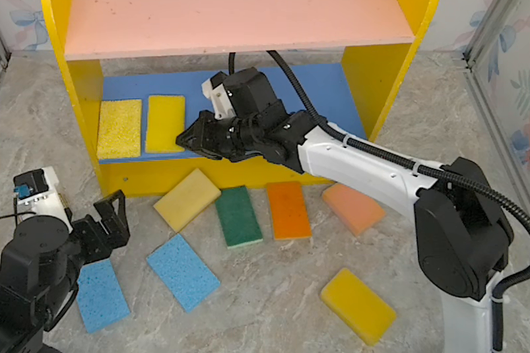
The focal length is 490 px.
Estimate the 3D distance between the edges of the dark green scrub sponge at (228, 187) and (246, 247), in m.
0.12
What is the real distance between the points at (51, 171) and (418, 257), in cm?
45.9
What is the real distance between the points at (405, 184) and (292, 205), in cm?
43.4
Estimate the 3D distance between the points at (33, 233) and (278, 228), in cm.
52.4
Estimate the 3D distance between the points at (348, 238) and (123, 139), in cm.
46.1
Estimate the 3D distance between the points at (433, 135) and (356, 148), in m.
0.57
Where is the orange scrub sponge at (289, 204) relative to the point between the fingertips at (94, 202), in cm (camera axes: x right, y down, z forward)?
32.6, 5.0, 22.9
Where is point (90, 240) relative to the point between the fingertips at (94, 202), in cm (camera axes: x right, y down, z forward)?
1.8, 2.9, -10.1
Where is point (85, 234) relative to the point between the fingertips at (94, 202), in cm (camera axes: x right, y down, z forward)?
1.3, 2.1, -10.4
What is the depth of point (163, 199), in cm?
96.1
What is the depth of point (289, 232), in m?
0.93
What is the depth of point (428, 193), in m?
0.52
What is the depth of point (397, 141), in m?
1.07
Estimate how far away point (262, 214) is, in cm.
96.4
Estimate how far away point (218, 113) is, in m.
0.81
